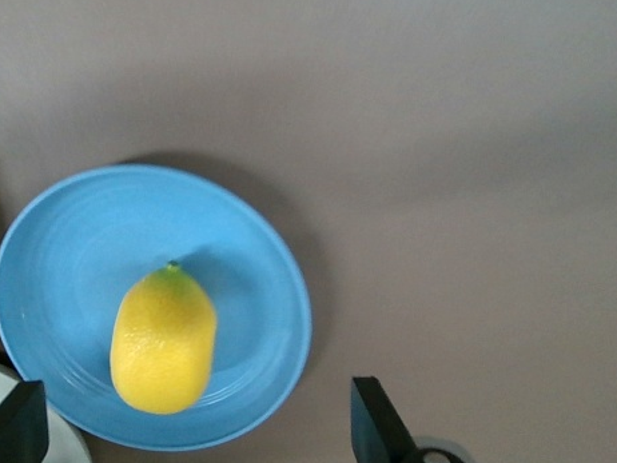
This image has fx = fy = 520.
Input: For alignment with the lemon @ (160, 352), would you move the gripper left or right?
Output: left
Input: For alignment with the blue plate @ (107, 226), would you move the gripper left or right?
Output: left
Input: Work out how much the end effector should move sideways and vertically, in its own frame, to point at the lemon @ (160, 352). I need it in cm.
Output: 2.8 left, 3.8 down
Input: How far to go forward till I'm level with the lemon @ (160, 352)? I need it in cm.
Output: 11.5
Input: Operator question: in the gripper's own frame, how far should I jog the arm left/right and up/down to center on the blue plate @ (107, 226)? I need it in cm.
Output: 6.7 left, 2.3 up
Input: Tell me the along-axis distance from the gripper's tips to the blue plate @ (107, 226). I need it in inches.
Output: 6.5
